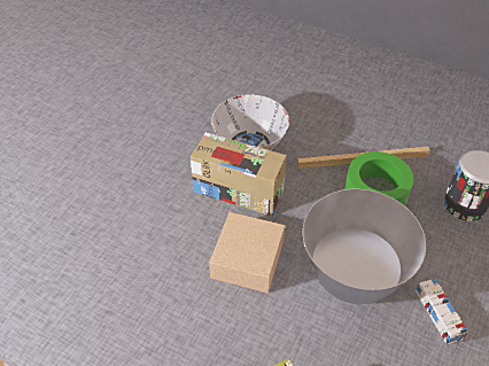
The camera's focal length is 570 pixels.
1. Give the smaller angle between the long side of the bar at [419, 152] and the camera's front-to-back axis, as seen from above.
83°
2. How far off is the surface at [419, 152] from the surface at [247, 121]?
13.3 inches
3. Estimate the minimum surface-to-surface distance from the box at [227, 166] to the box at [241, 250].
1.8 inches
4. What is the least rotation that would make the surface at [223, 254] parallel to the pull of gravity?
90°
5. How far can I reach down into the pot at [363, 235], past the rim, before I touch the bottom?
3.1 inches
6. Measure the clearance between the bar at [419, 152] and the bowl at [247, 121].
1.9 inches
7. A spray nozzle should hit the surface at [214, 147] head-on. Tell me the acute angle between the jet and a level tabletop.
90°
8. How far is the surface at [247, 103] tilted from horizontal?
67°
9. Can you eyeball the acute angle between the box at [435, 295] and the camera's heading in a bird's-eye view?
18°
